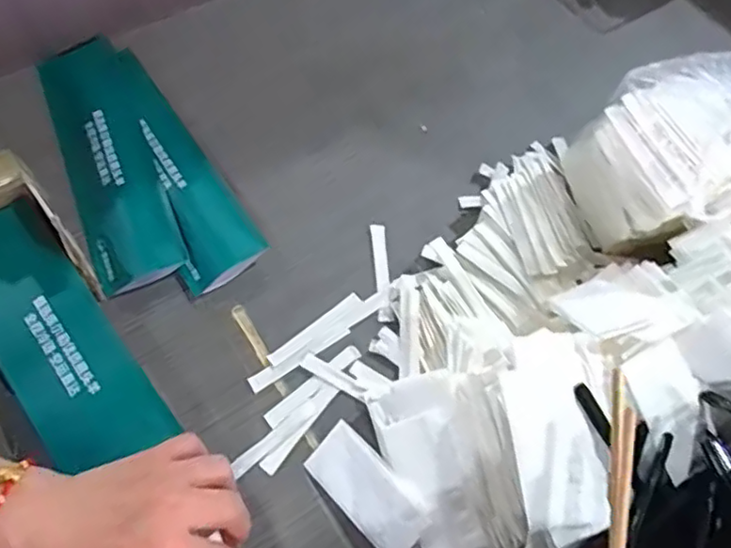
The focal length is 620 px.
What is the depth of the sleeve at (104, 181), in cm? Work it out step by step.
Edge pixels: (67, 50), (150, 284)
True span ~ 23.1 cm
Apparent span = sqrt((150 - 67)**2 + (284 - 50)**2) = 248 px
Depth = focal length * true span / apparent span = 620 * 23.1 / 248 = 57.8 cm
